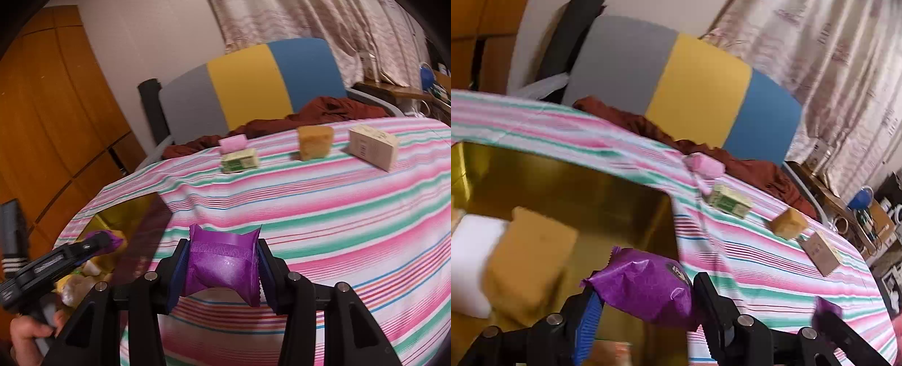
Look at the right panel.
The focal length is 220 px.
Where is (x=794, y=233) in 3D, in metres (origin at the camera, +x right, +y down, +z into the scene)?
(0.243, 0.093, 0.404)

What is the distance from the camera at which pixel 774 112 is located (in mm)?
1036

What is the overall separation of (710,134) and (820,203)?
2.317 ft

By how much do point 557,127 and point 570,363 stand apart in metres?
0.41

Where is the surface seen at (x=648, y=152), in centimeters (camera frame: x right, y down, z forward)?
(-5.2, -5.9, 42.3)

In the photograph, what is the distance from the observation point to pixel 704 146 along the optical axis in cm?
53.8

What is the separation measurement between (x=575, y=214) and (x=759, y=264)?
261 millimetres

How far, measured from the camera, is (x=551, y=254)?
0.430 feet

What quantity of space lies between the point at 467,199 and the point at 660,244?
0.23m

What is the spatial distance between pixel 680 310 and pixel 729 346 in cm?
3.0

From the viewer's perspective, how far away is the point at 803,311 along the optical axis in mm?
257

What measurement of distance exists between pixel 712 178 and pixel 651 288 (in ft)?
1.24

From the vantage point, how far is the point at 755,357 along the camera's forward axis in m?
0.05

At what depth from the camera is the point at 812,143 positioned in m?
1.28

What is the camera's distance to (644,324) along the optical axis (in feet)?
0.53

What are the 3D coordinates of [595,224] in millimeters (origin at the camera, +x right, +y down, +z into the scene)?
(-90, 45, 233)

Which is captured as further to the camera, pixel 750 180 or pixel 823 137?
pixel 823 137

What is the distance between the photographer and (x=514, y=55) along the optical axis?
922mm

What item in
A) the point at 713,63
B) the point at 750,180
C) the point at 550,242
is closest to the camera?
the point at 550,242

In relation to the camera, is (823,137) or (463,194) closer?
(463,194)

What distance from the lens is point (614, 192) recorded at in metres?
0.24

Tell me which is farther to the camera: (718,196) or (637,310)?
(718,196)

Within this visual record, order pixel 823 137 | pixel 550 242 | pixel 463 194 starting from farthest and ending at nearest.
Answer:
pixel 823 137 > pixel 463 194 > pixel 550 242
